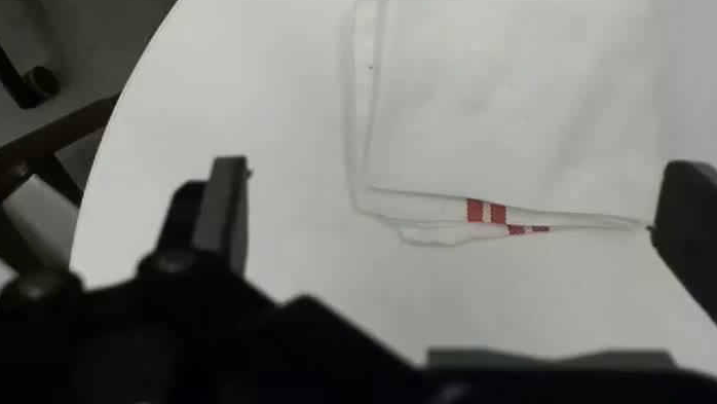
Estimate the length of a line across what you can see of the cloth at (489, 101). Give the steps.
Real span ≈ 18.3 cm
Opposite edges: (351, 103), (656, 99)
Apparent span = sqrt((656 - 351)^2 + (103 - 99)^2) = 305 px
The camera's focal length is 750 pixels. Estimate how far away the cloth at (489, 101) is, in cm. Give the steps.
Distance = focal length * real span / apparent span = 750 * 18.3 / 305 = 45.0 cm
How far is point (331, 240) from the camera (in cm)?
51.2
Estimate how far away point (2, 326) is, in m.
0.098
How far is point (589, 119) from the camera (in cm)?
45.2
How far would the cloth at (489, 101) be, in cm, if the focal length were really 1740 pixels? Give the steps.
Distance = focal length * real span / apparent span = 1740 * 18.3 / 305 = 104.4 cm
